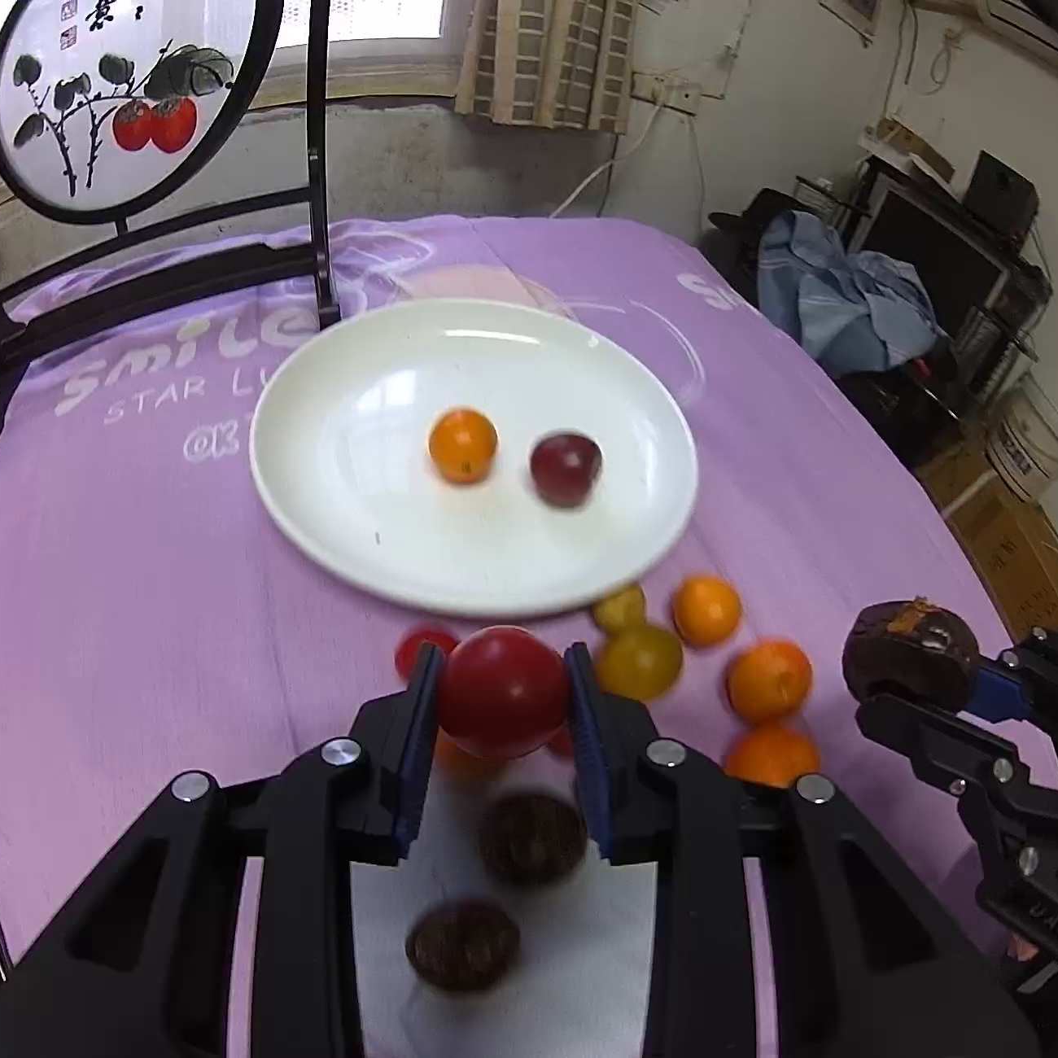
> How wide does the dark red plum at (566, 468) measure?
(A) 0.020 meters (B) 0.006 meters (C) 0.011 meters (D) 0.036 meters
D
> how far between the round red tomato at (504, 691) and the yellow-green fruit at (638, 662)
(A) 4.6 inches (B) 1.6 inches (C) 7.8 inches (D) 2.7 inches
A
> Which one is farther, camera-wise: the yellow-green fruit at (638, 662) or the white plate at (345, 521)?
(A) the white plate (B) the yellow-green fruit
A
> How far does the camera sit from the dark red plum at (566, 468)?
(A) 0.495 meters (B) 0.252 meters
B
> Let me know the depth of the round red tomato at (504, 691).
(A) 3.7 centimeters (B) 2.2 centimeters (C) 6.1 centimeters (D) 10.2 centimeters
D
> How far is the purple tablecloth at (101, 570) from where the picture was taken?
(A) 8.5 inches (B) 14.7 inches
A
